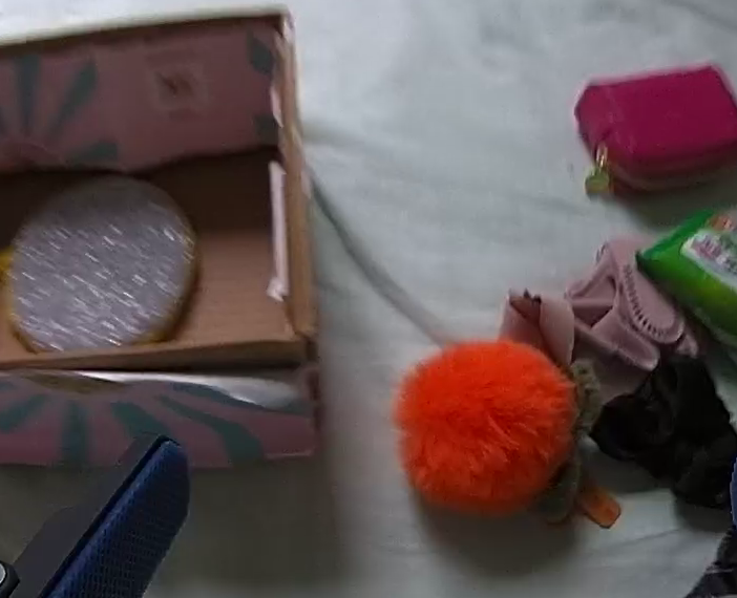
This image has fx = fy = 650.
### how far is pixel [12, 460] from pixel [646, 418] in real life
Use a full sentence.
The distance separating pixel [646, 418] and pixel [12, 460] is roughly 11.5 inches.

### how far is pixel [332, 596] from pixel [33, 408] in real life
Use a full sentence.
The distance separating pixel [33, 408] and pixel [332, 596] is roughly 5.6 inches.

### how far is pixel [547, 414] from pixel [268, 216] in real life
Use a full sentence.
The distance separating pixel [268, 216] and pixel [547, 414] is roughly 7.0 inches.

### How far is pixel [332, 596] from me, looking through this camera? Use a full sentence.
Pixel [332, 596] sits 10.0 inches from the camera.

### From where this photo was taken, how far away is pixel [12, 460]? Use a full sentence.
Relative to the camera, pixel [12, 460] sits at a depth of 10.5 inches.

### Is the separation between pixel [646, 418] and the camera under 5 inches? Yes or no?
no

